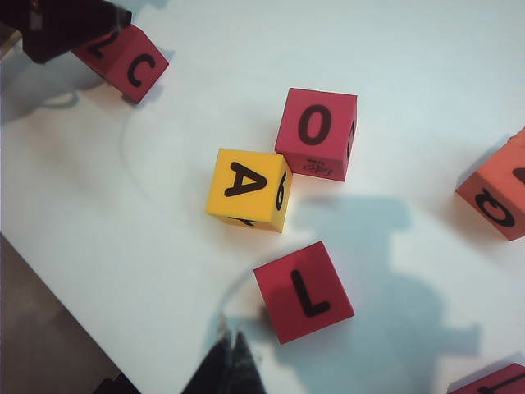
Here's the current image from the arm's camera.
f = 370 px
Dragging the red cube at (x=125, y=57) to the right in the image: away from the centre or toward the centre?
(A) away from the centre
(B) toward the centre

B

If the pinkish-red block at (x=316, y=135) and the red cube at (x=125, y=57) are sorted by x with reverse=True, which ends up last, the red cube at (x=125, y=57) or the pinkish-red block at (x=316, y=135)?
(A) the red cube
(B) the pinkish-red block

A

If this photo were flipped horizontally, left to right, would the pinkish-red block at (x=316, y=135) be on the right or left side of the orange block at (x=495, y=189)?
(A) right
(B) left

A

